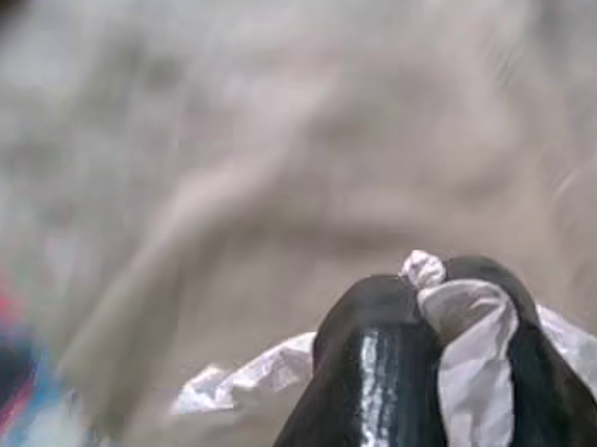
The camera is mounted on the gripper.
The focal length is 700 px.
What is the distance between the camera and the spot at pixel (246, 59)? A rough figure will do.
Around 0.36 m
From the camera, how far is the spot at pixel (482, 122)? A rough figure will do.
Around 0.33 m
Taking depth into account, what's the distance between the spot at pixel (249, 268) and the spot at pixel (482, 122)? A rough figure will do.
Around 0.15 m
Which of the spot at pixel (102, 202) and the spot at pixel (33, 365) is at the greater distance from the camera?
The spot at pixel (102, 202)
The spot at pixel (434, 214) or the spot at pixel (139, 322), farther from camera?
The spot at pixel (434, 214)
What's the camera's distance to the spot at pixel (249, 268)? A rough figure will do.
Around 0.26 m
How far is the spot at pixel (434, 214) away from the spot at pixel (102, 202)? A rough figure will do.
Around 0.13 m
